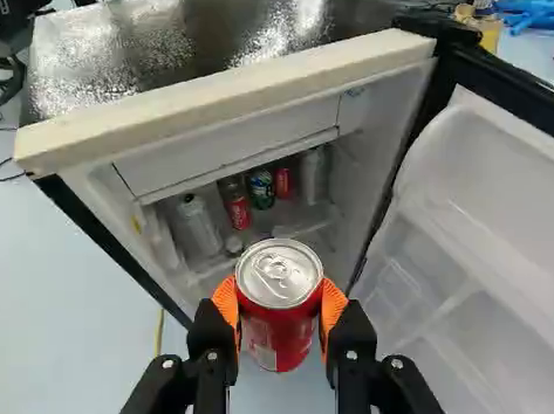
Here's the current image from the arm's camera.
<question>For a grab at the centre of this view, which way would the grab be too far relative to the fridge at (478, 213), left or right?</question>
<answer>left</answer>
<question>Would it be a mistake to say the green can at (260, 184) is farther from the camera than the silver lid at (278, 271)?</question>
<answer>no</answer>
<question>With focus locked on the silver lid at (278, 271), does the green can at (260, 184) sit behind the focus or in front of the focus?</question>
<answer>behind the focus</answer>
